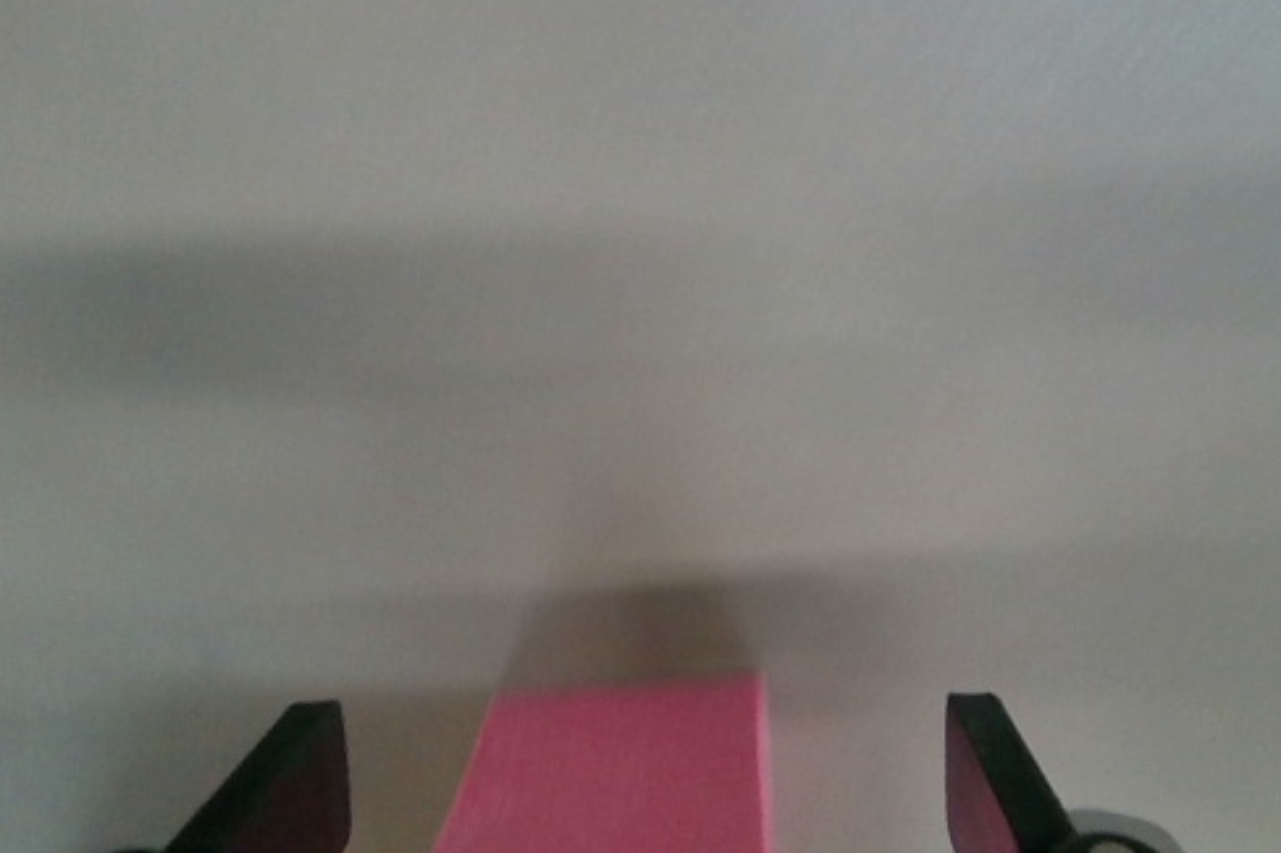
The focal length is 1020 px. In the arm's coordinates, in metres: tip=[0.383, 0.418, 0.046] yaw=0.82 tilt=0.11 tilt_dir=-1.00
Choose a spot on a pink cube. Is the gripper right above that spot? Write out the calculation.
Pink cube: at (610, 822)
Where the gripper would land: (667, 575)
Gap right in the picture: about -0.006 m
Gap up in the picture: about -0.020 m
Picture right, in the arm's axes = (cos(yaw), sin(yaw)) = (cos(0.82), sin(0.82)) = (0.682, 0.731)
Picture up, in the arm's axes = (-sin(yaw), cos(yaw)) = (-0.731, 0.682)
Move = gap right * picture right + gap up * picture up = -0.006 * (0.682, 0.731) + (-0.020) * (-0.731, 0.682) = (0.011, -0.018) m
Goal = tip + move = (0.383, 0.418) + (0.011, -0.018) = (0.394, 0.400) m
Distance to move = sqrt(0.011^2 + (-0.018)^2) = 0.021 m
Lined up (within 0.02 m)? 0.021 >= 0.02, so no
